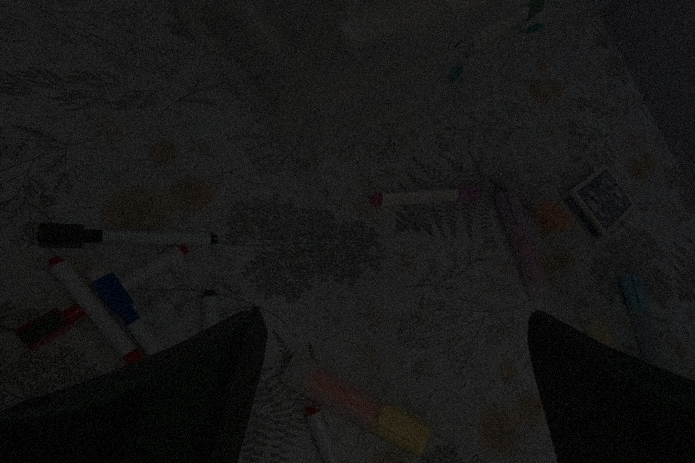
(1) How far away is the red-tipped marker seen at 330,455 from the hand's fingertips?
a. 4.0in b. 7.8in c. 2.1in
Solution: b
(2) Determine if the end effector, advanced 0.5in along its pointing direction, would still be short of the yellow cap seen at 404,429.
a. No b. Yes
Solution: b
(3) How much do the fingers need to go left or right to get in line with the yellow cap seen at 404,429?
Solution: 0.2in to the right
